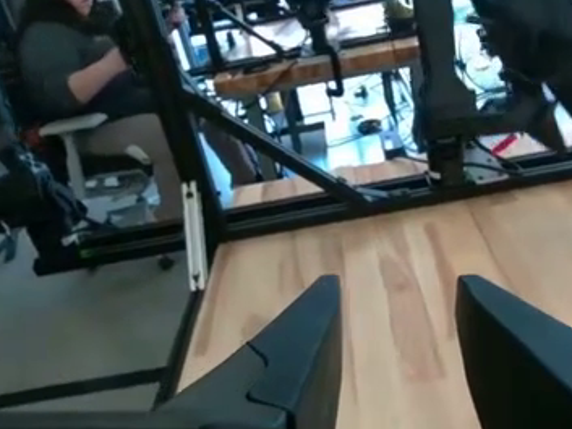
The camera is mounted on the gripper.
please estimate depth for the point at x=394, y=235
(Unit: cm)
roughly 72.1 cm

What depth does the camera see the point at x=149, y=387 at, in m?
roughly 1.847 m

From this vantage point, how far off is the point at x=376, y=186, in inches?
roughly 32.1 in

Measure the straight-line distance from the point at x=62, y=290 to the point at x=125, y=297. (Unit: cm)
roughly 36.5 cm

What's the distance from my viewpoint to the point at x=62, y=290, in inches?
roughly 100.5 in

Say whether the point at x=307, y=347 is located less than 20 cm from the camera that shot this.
yes

